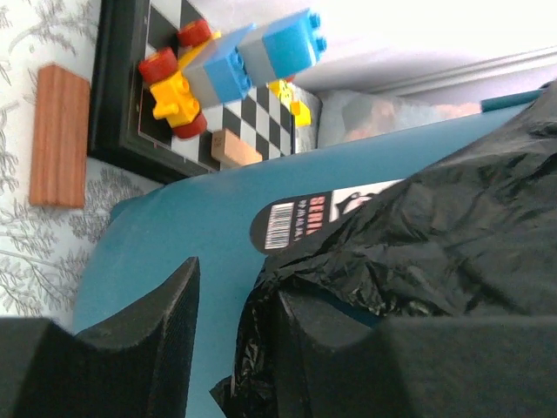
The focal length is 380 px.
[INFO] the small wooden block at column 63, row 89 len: 88 millimeters
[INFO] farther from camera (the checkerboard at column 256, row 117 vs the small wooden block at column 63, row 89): The checkerboard
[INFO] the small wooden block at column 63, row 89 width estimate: 31 millimeters
